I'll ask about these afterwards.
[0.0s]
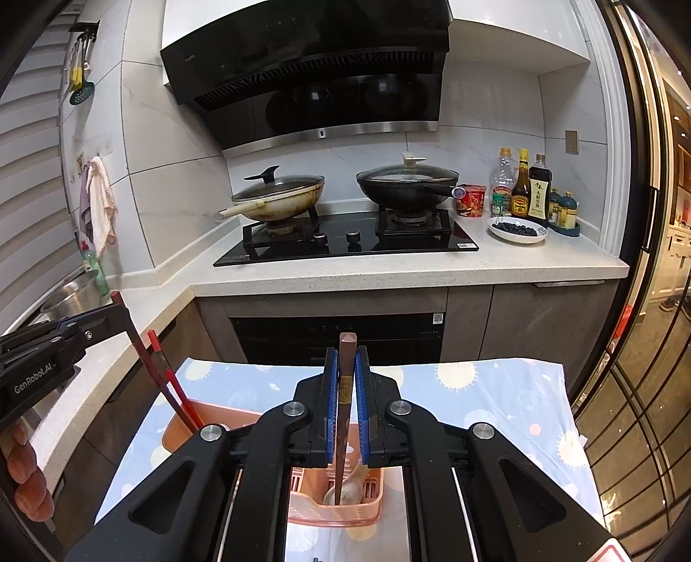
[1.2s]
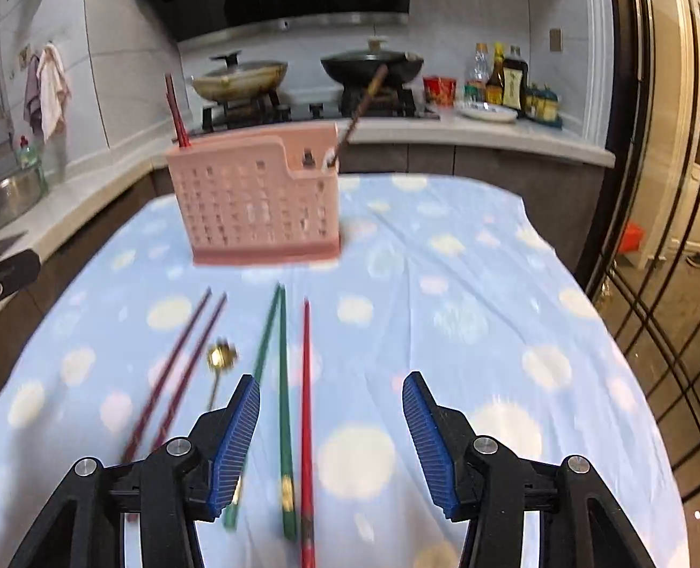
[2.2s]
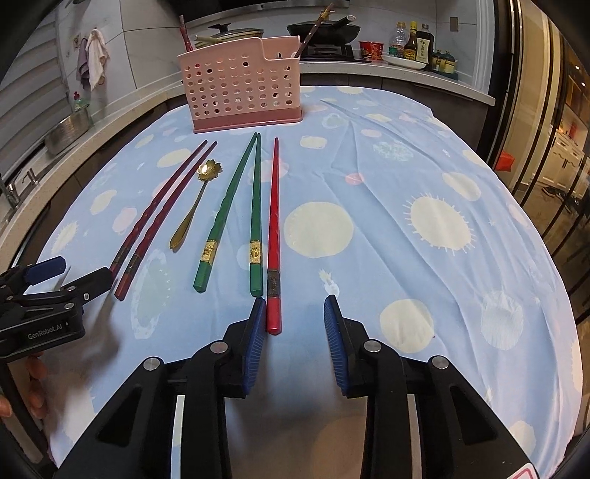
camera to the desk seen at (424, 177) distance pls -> 0.21 meters
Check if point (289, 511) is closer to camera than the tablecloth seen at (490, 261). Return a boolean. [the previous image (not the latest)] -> true
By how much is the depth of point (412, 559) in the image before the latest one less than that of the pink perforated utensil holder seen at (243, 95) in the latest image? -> 0.14 meters
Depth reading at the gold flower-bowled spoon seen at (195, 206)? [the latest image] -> 0.19 meters
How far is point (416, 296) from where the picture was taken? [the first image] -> 0.61 meters
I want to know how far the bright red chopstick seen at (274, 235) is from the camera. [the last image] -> 0.16 meters
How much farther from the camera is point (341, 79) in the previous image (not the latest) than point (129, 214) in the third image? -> 0.67 meters
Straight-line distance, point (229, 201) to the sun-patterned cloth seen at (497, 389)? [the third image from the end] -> 1.20 meters
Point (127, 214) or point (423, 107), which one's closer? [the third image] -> point (127, 214)
